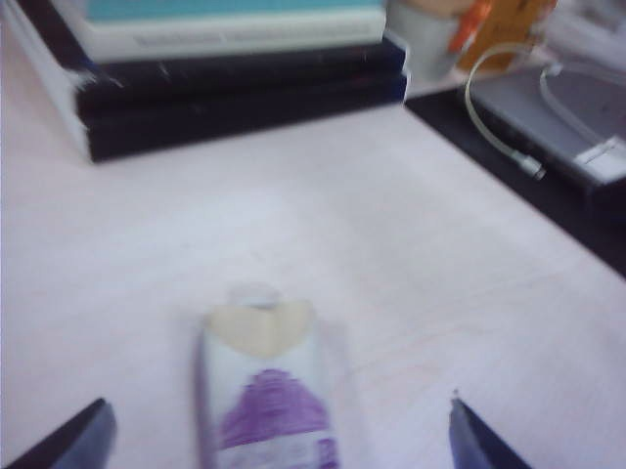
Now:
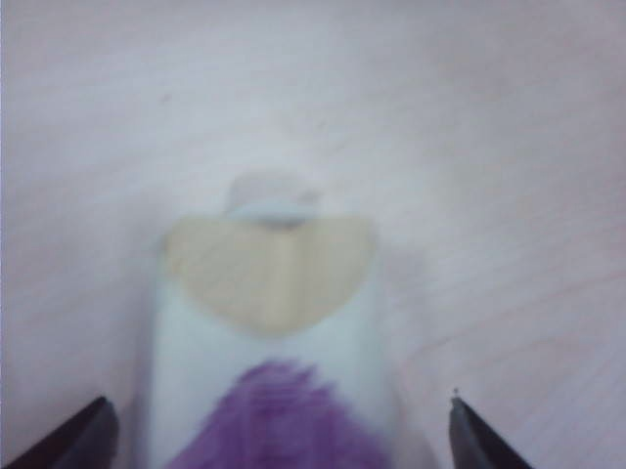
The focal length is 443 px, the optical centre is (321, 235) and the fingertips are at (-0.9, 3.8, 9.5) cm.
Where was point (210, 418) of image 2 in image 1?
[240, 395]
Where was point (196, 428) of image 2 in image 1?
[233, 400]
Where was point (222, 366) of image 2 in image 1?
[244, 372]
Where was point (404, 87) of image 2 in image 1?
[324, 234]
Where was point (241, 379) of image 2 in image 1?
[254, 377]
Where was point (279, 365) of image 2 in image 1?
[272, 370]
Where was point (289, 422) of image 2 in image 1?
[279, 395]
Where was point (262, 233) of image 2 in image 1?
[255, 310]
